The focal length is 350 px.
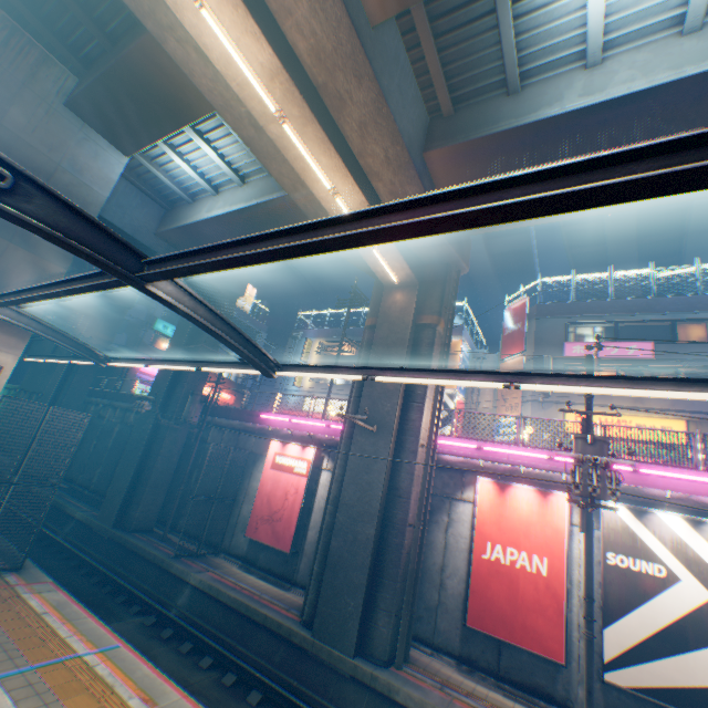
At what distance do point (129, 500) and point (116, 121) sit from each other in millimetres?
16860

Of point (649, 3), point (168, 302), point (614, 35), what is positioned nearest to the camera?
point (168, 302)

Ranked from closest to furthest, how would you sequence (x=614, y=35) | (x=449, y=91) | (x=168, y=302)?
(x=168, y=302), (x=614, y=35), (x=449, y=91)

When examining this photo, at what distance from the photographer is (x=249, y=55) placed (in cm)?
737

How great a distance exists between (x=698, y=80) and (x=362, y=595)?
15.0 meters

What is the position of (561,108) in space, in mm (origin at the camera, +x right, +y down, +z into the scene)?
(5008, -5916, 8547)

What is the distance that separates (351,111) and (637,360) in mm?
21924

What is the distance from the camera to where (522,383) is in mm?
5027

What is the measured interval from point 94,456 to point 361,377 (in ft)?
91.1

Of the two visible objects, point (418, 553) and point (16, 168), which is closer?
point (16, 168)

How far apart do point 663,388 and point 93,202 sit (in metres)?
15.9

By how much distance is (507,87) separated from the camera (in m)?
9.35

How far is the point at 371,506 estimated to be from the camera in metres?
11.5

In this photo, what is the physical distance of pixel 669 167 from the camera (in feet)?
6.88

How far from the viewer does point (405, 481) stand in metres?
11.7

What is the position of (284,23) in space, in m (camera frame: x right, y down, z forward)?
(-1.41, -6.75, 7.24)

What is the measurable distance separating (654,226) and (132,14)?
39067 millimetres

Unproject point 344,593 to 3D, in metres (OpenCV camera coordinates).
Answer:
(-0.29, 7.37, 10.90)

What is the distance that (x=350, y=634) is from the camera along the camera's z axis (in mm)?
10375

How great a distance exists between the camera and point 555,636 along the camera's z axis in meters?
9.74

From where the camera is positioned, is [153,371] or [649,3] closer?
[649,3]

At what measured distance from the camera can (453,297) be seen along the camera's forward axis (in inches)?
574

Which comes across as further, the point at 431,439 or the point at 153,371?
the point at 153,371
